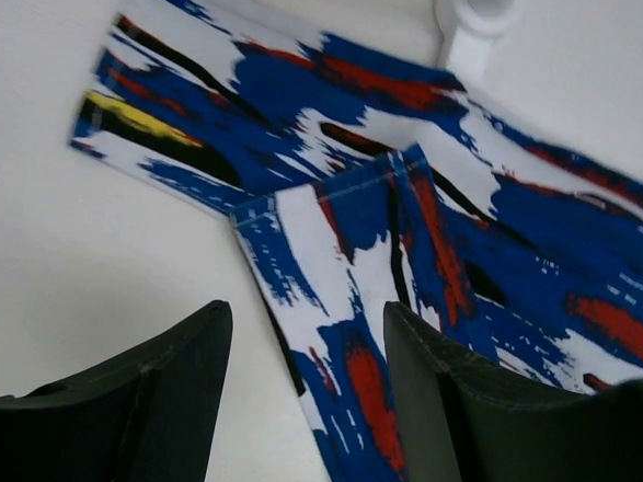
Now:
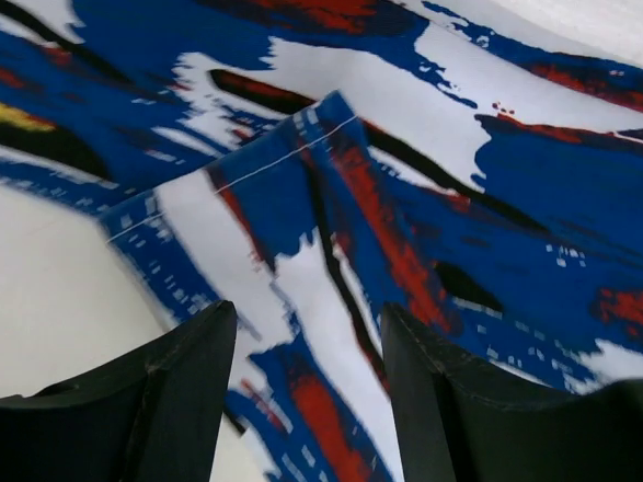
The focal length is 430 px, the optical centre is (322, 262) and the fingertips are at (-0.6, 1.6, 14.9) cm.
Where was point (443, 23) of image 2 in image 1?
[477, 113]
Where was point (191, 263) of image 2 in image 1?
[289, 250]
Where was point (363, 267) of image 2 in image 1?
[416, 261]
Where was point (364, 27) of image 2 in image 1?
[429, 108]
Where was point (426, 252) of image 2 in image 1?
[460, 253]
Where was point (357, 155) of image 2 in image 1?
[425, 183]
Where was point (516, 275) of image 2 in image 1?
[515, 277]
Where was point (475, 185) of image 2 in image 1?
[491, 215]
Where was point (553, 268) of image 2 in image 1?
[539, 275]
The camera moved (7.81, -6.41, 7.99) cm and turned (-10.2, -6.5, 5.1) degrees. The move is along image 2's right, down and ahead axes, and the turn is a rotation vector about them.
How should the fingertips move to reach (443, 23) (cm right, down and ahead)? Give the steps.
Match in image 1: (477, 113)
Lens distortion: small
Corrected for the turn = (477, 113) rotated by (10.2, 6.5, -5.1) degrees = (532, -8)
Shift in x = 532 - 443 = 89 px
Pixels from centre = 532 - 322 = 210 px
Depth = (focal length * move right - pixels from centre * move ahead) / shift = (430 * 7.81 - 210 * 7.99) / 89 = (3358.3 - 1677.9) / 89 = 1680.4 / 89 = 18.9 cm
Right of the camera = (x - centre x) * depth / focal length = (443 - 322) * 18.9 / 430 = 5.3 cm
Down from the camera = (y - centre y) * depth / focal length = (23 - 262) * 18.9 / 430 = -10.5 cm
From the fingertips = (right, down, depth) - fingertips = (5.3, -10.5, 18.9) - (-0.6, 1.6, 14.9) = (5.9, -12.1, 4.0) cm
Between the fingers? no
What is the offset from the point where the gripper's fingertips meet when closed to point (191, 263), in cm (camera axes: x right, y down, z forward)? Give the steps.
Match in image 1: (289, 250)
Lens distortion: small
Corrected for the turn = (289, 250) rotated by (10.2, 6.5, -5.1) degrees = (333, 173)
Shift in x = 333 - 191 = 142 px
Pixels from centre = 333 - 322 = 11 px
Depth = (focal length * move right - pixels from centre * move ahead) / shift = (430 * 7.81 - 11 * 7.99) / 142 = (3358.3 - 87.89) / 142 = 3270.41 / 142 = 23.0 cm
Right of the camera = (x - centre x) * depth / focal length = (191 - 322) * 23.0 / 430 = -7.0 cm
Down from the camera = (y - centre y) * depth / focal length = (263 - 262) * 23.0 / 430 = 0.1 cm
From the fingertips = (right, down, depth) - fingertips = (-7.0, 0.1, 23.0) - (-0.6, 1.6, 14.9) = (-6.4, -1.5, 8.1) cm
Between the fingers? no
